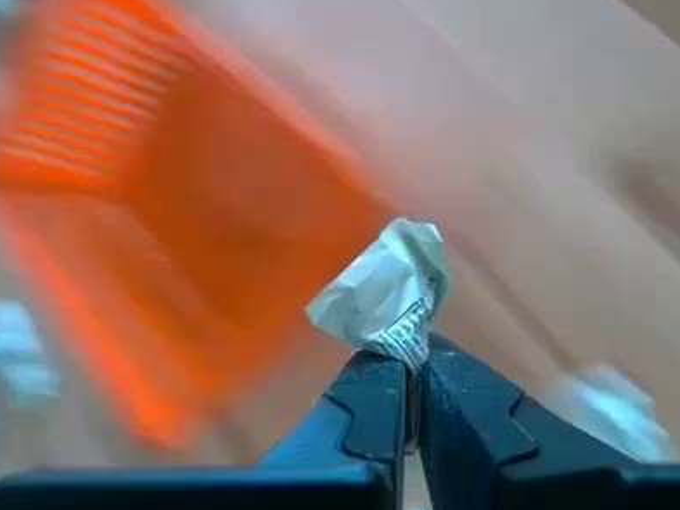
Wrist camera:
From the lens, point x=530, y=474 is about 2 in away.
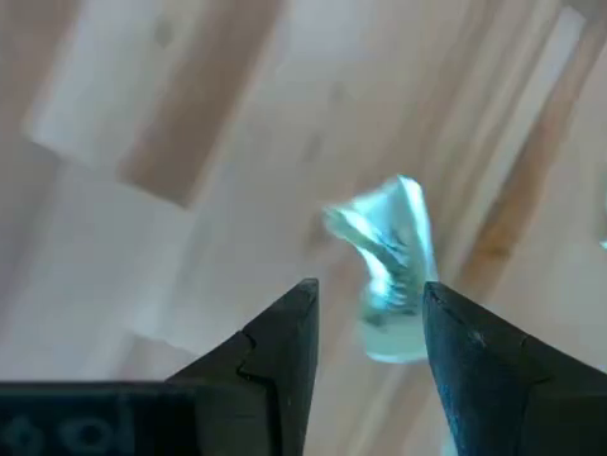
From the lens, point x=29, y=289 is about 5 in away.
